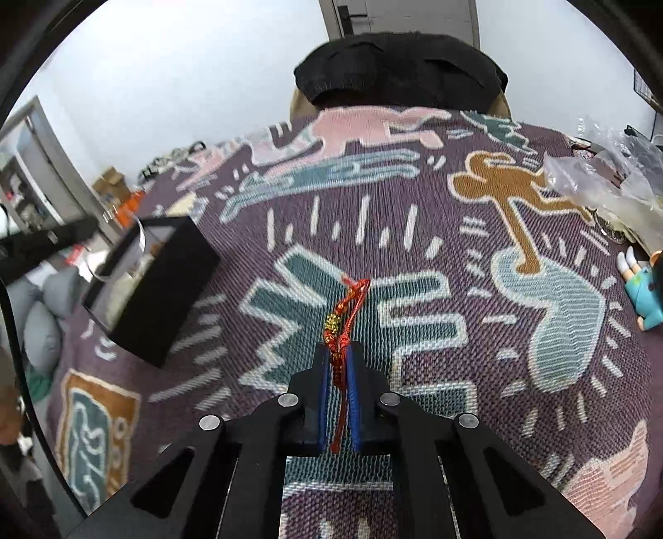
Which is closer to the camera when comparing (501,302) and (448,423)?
(448,423)

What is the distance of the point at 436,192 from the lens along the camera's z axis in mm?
218

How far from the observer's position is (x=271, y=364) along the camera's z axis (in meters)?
0.154

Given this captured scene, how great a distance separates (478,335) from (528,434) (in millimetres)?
72

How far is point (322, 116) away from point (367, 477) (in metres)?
0.429

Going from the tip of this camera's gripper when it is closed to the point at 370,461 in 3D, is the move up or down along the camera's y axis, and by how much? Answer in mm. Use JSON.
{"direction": "down", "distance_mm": 55}

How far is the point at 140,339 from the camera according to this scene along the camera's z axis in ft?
0.483

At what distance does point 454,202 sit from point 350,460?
0.217 metres

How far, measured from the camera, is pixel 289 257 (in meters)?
0.205

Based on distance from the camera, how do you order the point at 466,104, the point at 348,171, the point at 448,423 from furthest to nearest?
the point at 466,104
the point at 348,171
the point at 448,423

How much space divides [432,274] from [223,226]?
0.710 feet

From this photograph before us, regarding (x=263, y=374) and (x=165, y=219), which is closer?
(x=263, y=374)

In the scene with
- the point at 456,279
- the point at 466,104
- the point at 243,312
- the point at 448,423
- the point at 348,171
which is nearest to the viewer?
the point at 448,423

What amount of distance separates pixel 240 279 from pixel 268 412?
0.494 ft

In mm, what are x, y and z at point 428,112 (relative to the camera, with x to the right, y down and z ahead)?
(141, -260, 302)

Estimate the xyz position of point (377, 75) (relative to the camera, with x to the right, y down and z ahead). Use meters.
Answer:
(0.091, -0.452, 0.406)

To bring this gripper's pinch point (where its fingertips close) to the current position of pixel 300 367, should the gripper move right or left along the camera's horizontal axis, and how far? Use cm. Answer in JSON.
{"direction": "left", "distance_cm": 2.2}

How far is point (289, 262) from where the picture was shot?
0.202 metres

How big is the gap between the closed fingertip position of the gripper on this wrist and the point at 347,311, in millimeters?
39

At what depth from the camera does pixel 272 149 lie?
349mm

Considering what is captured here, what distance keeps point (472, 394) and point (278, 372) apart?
0.116m

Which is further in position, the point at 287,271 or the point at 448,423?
the point at 287,271

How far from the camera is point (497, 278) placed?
6.11 inches

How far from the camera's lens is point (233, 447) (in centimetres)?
6.0

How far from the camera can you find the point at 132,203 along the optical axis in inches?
68.67

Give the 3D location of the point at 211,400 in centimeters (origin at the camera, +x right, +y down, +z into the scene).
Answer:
(-8.4, 7.8, 14.6)

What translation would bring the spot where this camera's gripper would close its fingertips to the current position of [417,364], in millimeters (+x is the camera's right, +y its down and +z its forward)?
(46, 9, 8)
